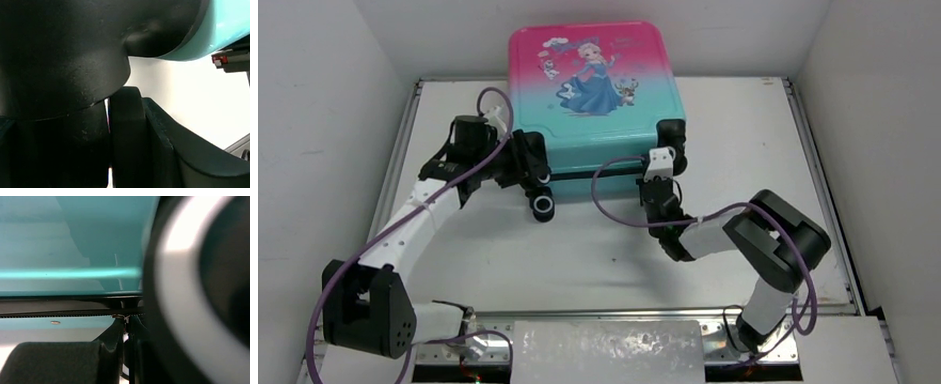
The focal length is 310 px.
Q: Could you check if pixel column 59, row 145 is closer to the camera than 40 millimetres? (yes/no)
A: No
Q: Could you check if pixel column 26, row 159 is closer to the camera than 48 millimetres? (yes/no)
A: No
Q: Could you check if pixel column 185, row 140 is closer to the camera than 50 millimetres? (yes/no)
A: No
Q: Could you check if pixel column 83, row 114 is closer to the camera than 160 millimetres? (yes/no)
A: Yes
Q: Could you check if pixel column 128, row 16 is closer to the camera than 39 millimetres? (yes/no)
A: No
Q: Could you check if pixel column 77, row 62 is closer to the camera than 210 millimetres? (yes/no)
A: Yes
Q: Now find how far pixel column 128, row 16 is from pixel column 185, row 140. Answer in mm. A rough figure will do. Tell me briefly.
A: approx 40 millimetres
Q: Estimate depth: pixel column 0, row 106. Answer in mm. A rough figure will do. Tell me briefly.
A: That's 94 millimetres.
